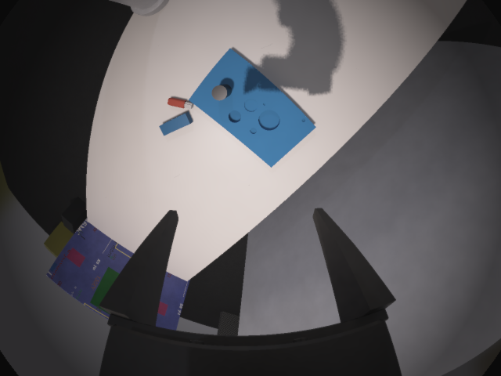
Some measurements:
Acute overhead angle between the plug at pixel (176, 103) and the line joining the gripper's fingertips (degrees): 17 deg
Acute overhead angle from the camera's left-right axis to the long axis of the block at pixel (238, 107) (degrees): 42 deg
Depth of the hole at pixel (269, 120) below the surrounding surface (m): 0.01m
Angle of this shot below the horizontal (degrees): 56 deg
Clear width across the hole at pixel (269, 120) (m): 0.04m
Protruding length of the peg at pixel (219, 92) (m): 0.04m
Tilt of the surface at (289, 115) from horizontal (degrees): 0 deg
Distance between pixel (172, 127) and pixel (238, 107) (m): 0.14m
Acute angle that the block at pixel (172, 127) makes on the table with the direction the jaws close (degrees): 19 deg
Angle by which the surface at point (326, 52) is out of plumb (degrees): 90 deg
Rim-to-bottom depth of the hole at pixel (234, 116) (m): 0.01m
